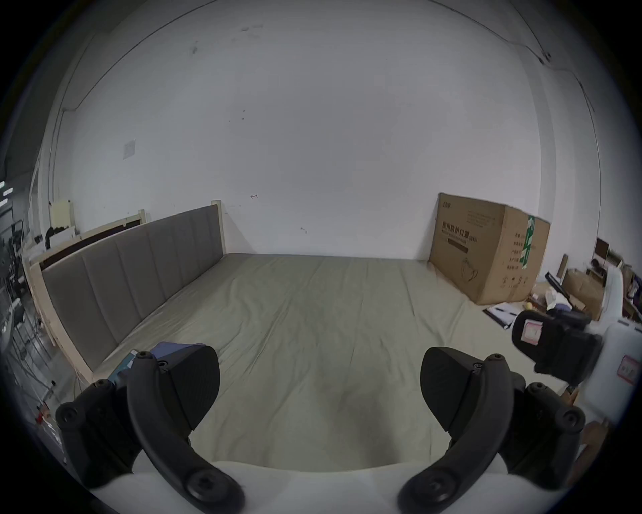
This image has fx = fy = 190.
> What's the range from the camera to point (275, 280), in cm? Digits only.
91.3
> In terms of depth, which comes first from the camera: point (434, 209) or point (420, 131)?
point (420, 131)
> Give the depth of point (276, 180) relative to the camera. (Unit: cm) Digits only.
112.6
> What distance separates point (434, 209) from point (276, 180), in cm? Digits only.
108.2
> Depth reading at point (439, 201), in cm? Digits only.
113.1
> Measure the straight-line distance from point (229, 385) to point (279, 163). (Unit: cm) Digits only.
116.2
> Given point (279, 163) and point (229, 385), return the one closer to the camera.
point (229, 385)
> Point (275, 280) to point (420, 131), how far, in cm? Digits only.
128.5
